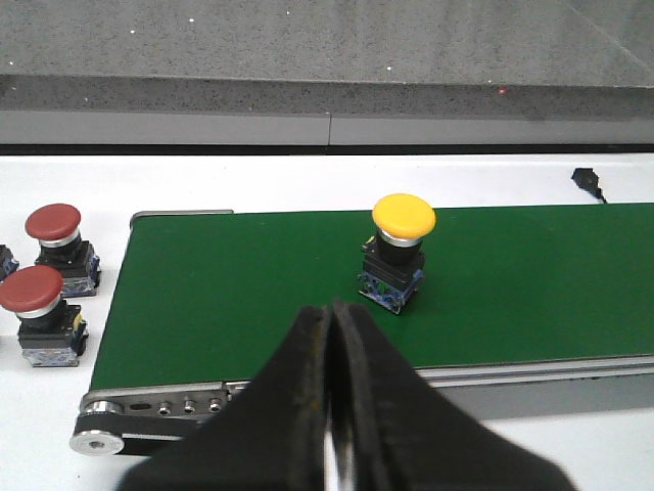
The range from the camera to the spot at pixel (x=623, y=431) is 35.6 cm.
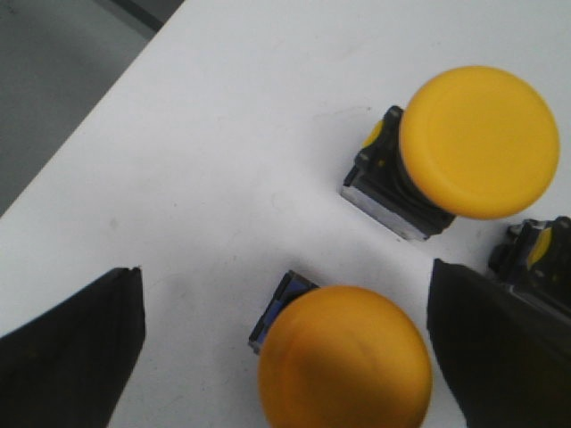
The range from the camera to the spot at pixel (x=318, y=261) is 17.4 cm.
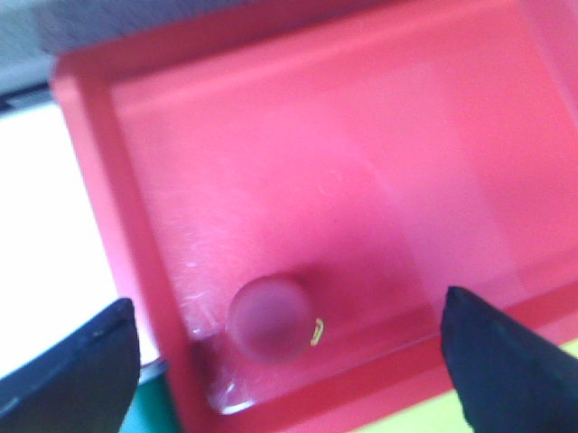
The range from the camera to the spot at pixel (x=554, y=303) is 26.3 cm.
